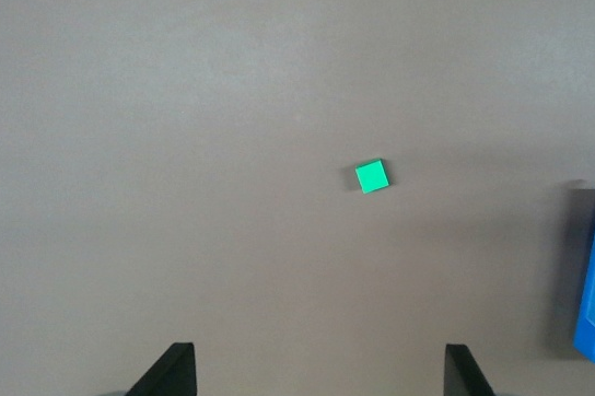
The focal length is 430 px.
What's the distance from the claw tips to the green cube? (Unit: cm) -> From the end effector fingertips to the green cube it is 42.8 cm.
